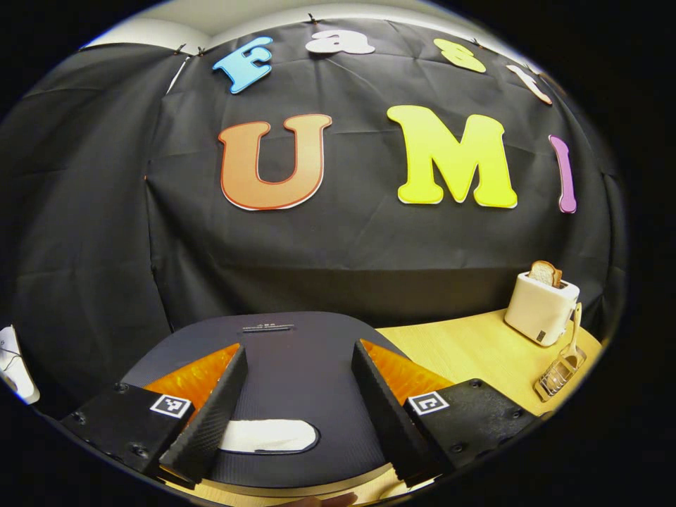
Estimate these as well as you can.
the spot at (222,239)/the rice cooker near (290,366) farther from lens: spot at (222,239)
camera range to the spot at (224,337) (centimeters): 18.5
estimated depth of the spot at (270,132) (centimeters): 46.8
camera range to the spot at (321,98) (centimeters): 45.0
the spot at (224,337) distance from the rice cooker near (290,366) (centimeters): 8.5
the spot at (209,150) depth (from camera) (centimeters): 47.1
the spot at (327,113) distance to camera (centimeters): 45.5
